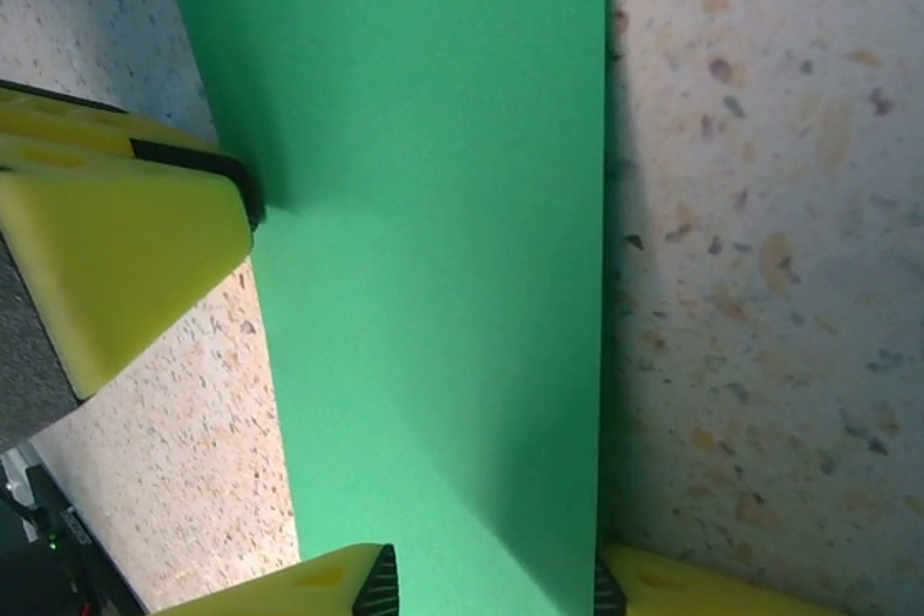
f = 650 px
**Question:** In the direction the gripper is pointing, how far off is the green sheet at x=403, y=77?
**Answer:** Looks like 33 millimetres.

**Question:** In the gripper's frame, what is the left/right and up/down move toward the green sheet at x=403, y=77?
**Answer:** Go 12 millimetres to the left and 64 millimetres up.

